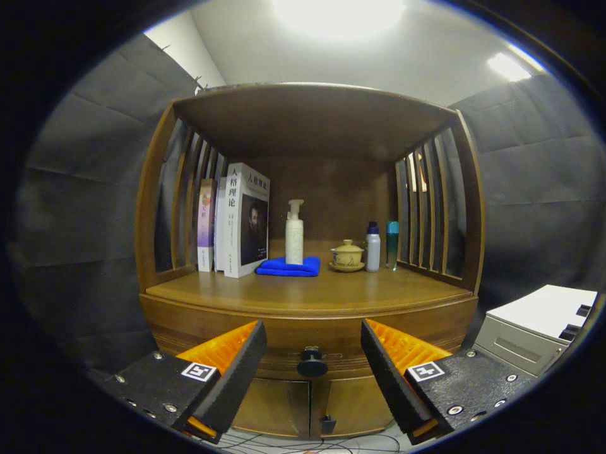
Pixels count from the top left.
Report the depth value at the saucer located at column 347, row 268. [cm] Reply in plain English. Answer: The camera sees the saucer located at column 347, row 268 at a depth of 46.0 centimetres.
Is it the case that the white pump bottle located at column 294, row 233 is closer to the camera than the wooden worktop located at column 207, row 291? Answer: no
Straight-line distance, the drawer located at column 308, row 343 to the folded blue cloth located at column 288, row 267 in cm? Reply in plain English. Answer: From the drawer located at column 308, row 343 to the folded blue cloth located at column 288, row 267 it is 22.7 centimetres.
